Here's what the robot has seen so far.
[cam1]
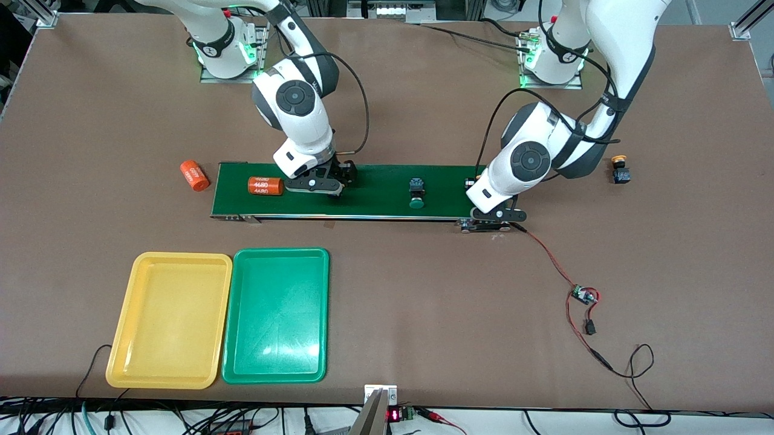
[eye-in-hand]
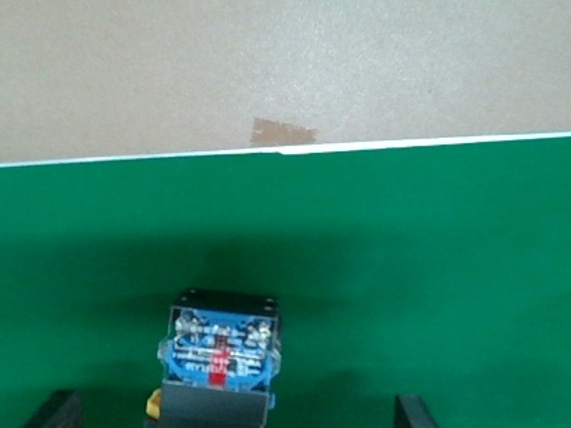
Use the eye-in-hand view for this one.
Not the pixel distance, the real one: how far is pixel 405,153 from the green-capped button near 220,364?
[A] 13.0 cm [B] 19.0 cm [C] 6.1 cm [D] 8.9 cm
[D] 8.9 cm
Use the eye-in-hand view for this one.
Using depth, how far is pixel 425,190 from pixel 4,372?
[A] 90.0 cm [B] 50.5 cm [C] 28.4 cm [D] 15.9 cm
[D] 15.9 cm
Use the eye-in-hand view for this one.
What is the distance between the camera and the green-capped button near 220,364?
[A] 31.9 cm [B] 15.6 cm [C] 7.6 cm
[B] 15.6 cm
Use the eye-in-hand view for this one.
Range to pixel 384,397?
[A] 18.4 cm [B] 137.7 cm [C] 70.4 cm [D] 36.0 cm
[A] 18.4 cm
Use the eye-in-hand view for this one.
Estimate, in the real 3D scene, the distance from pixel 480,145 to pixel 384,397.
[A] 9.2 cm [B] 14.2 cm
[A] 9.2 cm
